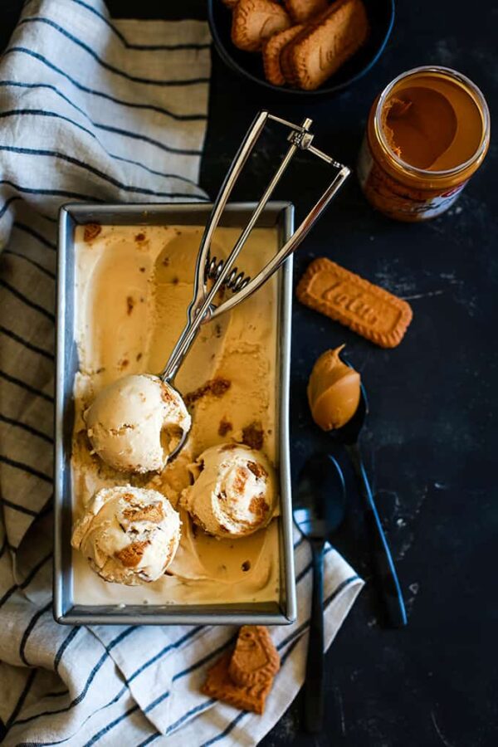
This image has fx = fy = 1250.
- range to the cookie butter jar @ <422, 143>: 672 millimeters.
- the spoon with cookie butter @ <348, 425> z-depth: 707 millimeters.
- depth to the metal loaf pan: 652 millimeters.
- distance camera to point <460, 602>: 712 millimeters.
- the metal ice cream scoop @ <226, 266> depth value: 644 millimeters.
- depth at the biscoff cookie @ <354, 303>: 714 millimeters.
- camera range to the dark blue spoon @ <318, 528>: 699 millimeters.
